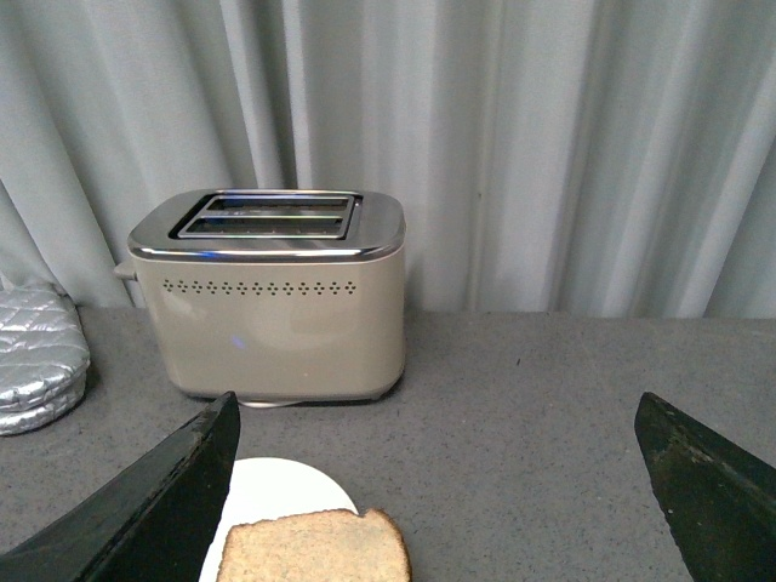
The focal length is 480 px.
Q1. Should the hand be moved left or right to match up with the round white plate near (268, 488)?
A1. Left

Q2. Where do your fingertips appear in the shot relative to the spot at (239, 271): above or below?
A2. Below

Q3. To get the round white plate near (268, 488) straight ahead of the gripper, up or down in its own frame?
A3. Down

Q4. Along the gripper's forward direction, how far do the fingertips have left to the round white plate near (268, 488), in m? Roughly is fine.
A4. 0.20 m

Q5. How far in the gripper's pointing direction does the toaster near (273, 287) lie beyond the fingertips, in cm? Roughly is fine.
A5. 29 cm

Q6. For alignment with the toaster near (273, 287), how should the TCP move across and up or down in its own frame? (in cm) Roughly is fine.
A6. Left: 11 cm, then down: 13 cm

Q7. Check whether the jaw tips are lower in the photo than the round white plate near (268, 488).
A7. No

